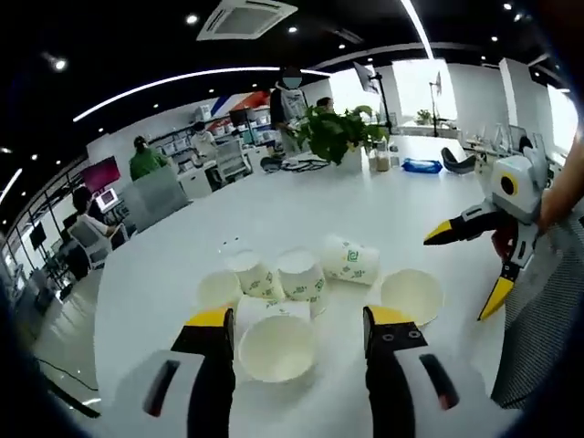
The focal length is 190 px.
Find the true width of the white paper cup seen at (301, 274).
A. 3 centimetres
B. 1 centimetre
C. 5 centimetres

C

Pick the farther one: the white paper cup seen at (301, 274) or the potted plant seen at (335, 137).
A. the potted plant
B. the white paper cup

A

